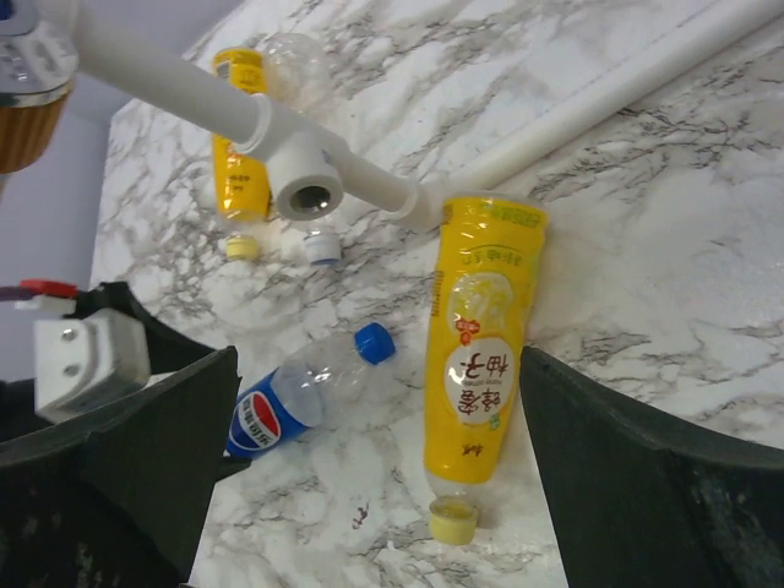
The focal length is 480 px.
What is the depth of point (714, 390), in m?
0.255
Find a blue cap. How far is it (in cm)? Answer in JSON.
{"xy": [374, 342], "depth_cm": 36.7}
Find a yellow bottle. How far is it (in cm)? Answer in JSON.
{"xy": [491, 235], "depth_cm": 27.3}
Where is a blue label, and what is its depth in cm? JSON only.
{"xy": [262, 423], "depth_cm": 39.3}
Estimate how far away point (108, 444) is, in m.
0.084
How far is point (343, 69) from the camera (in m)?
0.489
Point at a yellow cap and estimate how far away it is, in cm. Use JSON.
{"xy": [453, 515], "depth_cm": 30.3}
